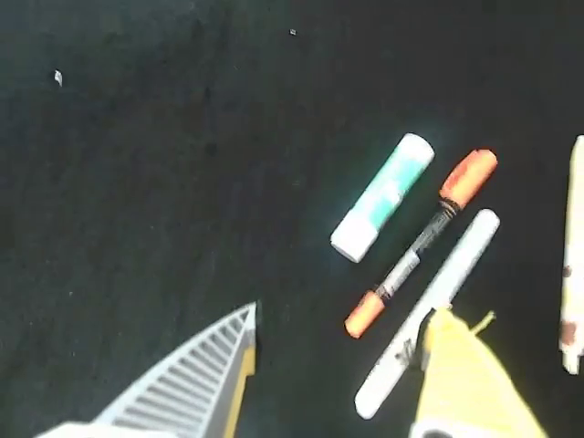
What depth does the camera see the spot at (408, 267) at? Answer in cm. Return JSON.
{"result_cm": 25.7}

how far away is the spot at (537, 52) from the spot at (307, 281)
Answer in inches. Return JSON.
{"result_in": 8.2}

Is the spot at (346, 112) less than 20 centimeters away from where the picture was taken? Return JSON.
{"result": false}

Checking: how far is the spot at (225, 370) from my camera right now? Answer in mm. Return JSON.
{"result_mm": 93}

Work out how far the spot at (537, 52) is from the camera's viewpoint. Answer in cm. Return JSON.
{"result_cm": 26.8}

